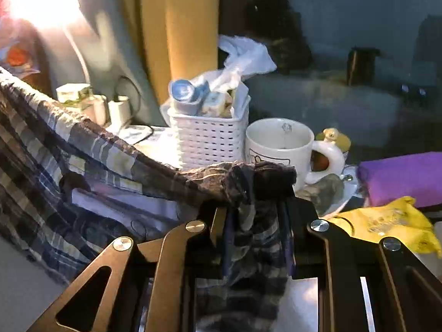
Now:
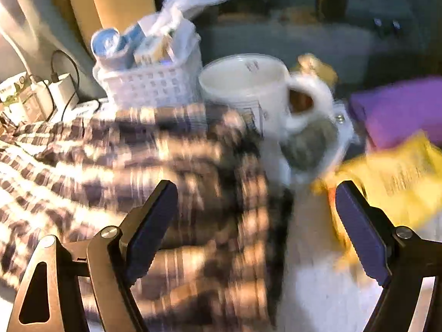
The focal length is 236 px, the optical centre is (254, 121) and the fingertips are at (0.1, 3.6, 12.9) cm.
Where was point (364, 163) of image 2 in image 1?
[356, 211]
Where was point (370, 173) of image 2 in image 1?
[360, 218]
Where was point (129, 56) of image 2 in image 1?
[199, 105]
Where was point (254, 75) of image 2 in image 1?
[287, 135]
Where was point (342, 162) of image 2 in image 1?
[342, 210]
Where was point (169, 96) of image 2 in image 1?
[224, 142]
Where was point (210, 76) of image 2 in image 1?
[255, 131]
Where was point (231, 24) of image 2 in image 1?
[273, 78]
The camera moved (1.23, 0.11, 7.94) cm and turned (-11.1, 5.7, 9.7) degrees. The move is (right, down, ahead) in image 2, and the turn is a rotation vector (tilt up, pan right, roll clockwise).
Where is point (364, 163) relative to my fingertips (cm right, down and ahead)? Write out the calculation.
Same point in image 1: (356, 211)
Lens distortion: too large to triangulate
Depth by eye ≈ 17.0 cm
Right of the camera ≈ 8.7 cm
Down from the camera ≈ 3.4 cm
Offset = (right, down, depth) − fingertips = (8.7, 3.4, 17.0) − (0.1, 3.6, 12.9) = (8.6, -0.2, 4.1) cm
Is that point where the fingertips would close? no
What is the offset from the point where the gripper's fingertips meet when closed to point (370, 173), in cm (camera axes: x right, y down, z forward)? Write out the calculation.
Same point in image 1: (360, 218)
Lens distortion: too large to triangulate
Depth by eye ≈ 16.0 cm
Right of the camera ≈ 8.8 cm
Down from the camera ≈ 3.9 cm
Offset = (right, down, depth) − fingertips = (8.8, 3.9, 16.0) − (0.1, 3.6, 12.9) = (8.7, 0.3, 3.1) cm
Is that point where the fingertips would close? no
